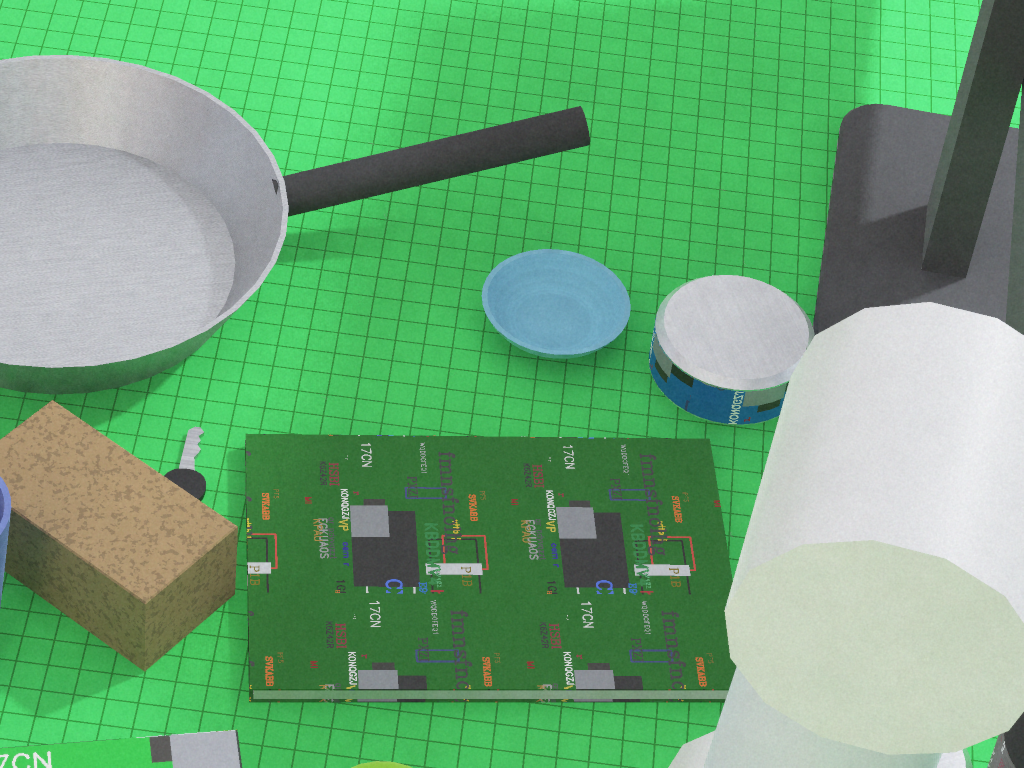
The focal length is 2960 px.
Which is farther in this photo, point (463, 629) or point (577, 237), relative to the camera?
point (577, 237)

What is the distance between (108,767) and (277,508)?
472 mm

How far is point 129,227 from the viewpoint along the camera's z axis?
160.9 centimetres

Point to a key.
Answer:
[187, 468]

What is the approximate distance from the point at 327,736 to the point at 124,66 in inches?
17.33

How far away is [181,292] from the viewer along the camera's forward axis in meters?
1.578

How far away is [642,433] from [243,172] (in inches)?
10.42

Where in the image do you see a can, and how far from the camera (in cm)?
[728, 348], 154.5 cm

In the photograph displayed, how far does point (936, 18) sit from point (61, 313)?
1.922 feet

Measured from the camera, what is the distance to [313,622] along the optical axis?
1.424m

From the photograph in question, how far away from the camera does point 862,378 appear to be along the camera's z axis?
3.106 feet

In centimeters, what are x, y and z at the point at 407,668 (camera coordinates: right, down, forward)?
(-5.0, 13.5, 141.0)

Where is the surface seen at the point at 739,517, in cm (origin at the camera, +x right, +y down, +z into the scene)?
(11.6, 6.8, 151.1)

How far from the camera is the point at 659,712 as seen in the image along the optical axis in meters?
1.420

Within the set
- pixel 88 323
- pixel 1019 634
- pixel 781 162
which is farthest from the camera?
pixel 781 162

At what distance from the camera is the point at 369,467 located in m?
1.496

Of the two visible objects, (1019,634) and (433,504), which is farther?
(433,504)

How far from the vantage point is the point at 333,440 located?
1507 millimetres

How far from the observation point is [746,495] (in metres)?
1.522
